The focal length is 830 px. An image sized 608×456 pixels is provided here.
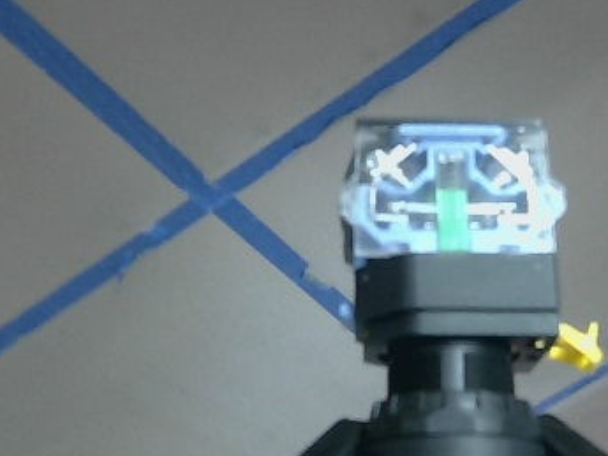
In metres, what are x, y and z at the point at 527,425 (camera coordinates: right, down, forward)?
(0.035, 0.031, 0.125)

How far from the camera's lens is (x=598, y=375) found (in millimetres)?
424

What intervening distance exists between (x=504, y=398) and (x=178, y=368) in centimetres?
23.3

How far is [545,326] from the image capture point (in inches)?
4.83

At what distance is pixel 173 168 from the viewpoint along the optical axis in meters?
0.274

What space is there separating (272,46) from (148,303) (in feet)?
0.371

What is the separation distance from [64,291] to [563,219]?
0.196 meters

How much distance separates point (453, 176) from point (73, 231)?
0.181 metres

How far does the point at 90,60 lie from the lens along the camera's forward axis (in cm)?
24.3

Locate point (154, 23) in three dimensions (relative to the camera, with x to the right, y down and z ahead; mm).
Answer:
(-42, -58, 239)

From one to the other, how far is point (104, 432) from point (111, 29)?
0.621ft

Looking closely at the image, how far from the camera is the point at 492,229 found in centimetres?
12.8

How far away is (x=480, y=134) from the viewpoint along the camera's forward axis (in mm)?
135

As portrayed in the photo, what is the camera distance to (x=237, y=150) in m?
0.274

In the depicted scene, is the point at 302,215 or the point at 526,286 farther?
the point at 302,215

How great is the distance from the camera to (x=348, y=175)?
137 millimetres

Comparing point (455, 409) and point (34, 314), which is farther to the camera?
point (34, 314)

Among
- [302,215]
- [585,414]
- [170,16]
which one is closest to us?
[170,16]

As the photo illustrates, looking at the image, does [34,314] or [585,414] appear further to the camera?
[585,414]

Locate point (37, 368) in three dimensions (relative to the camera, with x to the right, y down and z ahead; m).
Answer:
(-0.100, 0.053, 0.322)

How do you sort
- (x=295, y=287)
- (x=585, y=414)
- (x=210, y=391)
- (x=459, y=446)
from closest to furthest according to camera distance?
(x=459, y=446) → (x=295, y=287) → (x=210, y=391) → (x=585, y=414)

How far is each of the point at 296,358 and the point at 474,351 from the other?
0.233 metres

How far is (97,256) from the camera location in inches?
11.46
